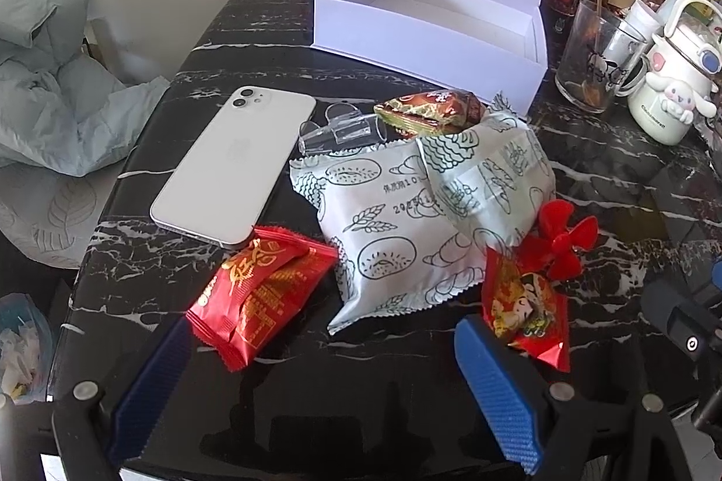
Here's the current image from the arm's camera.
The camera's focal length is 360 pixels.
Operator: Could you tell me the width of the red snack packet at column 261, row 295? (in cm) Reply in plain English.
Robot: That'd be about 4.3 cm.
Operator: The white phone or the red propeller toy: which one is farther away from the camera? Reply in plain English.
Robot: The white phone is farther.
